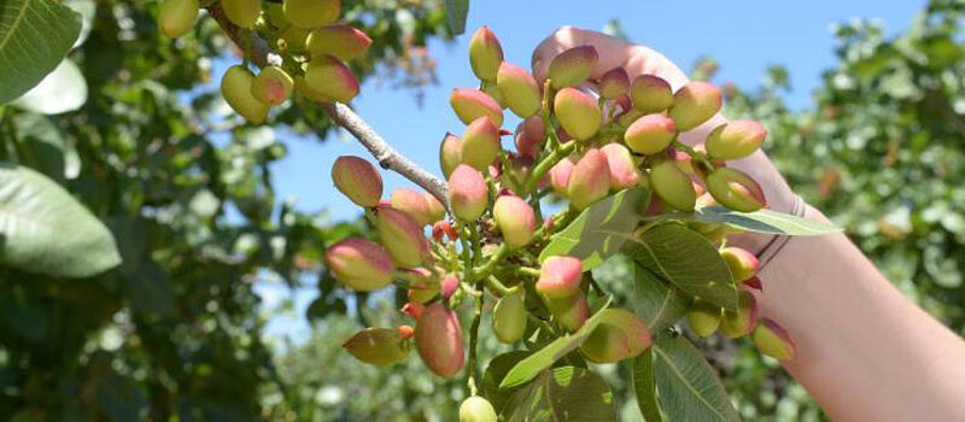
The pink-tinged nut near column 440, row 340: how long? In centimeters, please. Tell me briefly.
The physical length of the pink-tinged nut near column 440, row 340 comes to roughly 2.3 centimetres.
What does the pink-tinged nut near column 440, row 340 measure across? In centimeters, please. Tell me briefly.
The pink-tinged nut near column 440, row 340 has a width of 1.5 centimetres.
